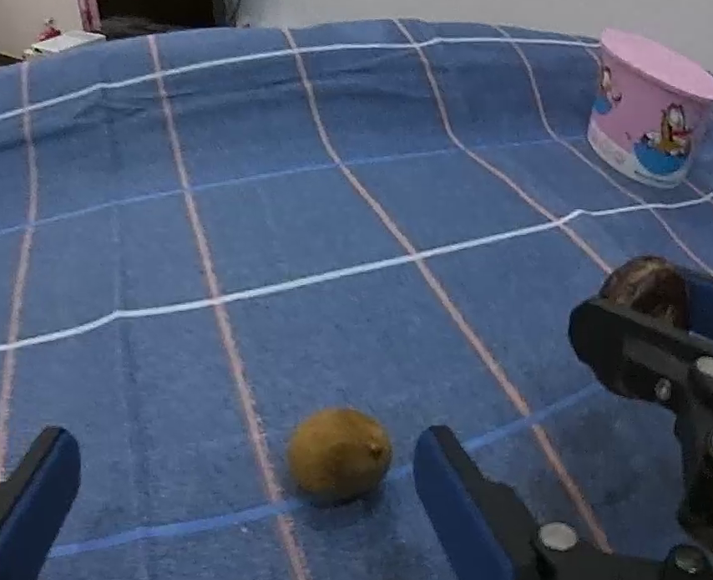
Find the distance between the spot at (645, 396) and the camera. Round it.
Maybe 11 cm.

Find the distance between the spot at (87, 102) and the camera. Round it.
Maybe 26 cm.

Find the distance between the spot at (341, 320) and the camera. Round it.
Maybe 20 cm.

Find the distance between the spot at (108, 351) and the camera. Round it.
Maybe 17 cm.

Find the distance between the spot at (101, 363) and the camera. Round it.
Maybe 17 cm.

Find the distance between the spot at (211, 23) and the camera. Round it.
Maybe 136 cm.

